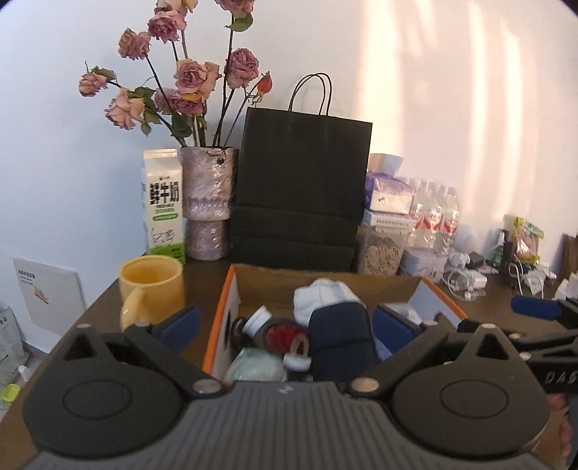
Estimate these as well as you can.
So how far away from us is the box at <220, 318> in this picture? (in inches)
About 11 in.

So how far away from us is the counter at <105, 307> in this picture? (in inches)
About 14 in.

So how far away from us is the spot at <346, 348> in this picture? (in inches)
About 11 in.

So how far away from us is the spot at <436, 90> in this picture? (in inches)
About 22 in.

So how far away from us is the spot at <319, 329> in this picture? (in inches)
About 12 in.

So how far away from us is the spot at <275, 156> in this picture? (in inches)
About 20 in.

